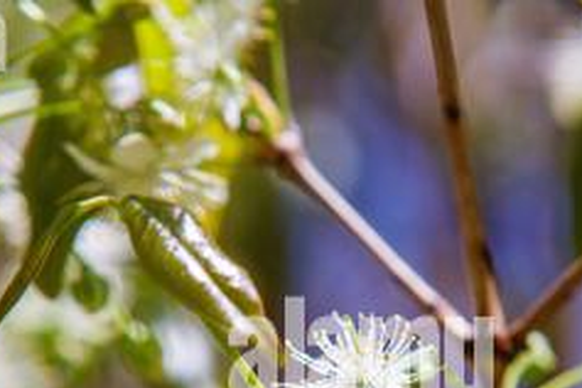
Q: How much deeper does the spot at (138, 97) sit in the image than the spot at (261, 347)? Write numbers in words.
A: Four centimetres
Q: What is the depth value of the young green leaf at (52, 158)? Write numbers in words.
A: Twenty-nine centimetres
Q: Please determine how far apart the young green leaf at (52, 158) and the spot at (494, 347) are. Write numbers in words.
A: Five centimetres
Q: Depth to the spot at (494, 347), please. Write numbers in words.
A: Twenty-nine centimetres
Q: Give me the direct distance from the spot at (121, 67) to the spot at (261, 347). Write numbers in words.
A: Six centimetres
